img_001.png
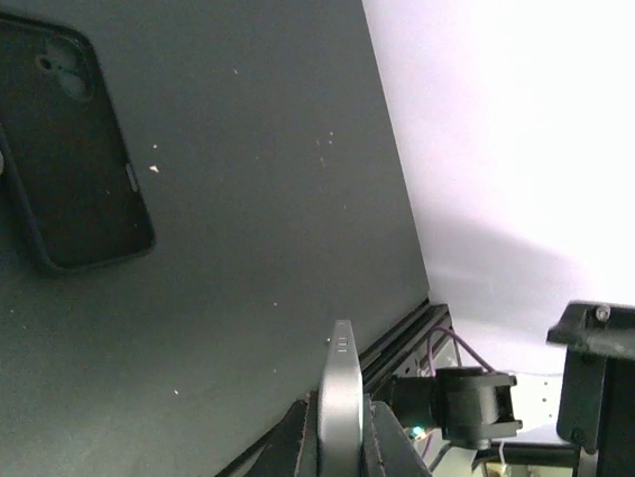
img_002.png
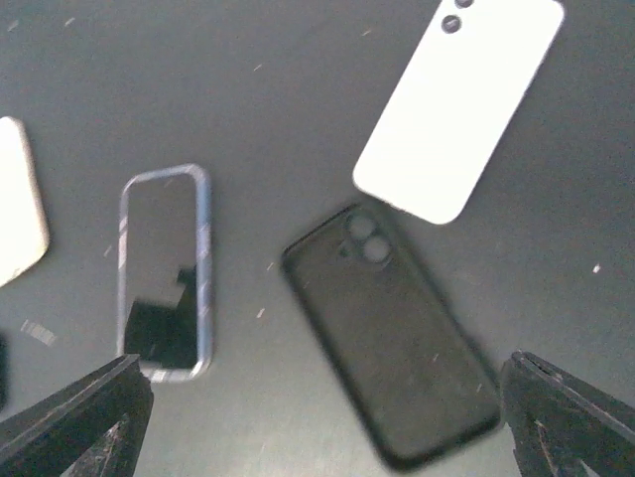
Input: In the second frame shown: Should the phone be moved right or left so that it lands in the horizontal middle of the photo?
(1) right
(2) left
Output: 2
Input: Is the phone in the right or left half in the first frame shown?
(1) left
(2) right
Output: 1
